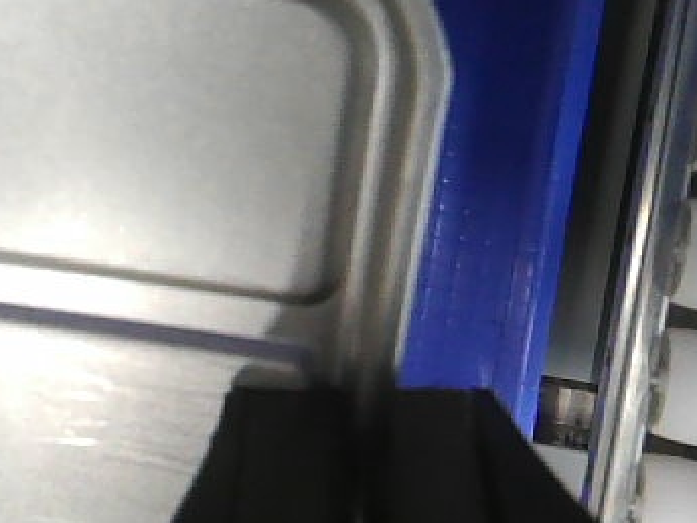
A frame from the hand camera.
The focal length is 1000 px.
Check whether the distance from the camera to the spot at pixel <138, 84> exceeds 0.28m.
Nope.
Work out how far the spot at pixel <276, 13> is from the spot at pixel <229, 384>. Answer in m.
0.048m.
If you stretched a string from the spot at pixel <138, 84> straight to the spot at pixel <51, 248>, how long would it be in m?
0.024m.
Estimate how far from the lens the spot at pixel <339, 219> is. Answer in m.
0.124m.
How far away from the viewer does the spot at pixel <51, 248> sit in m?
0.130m.
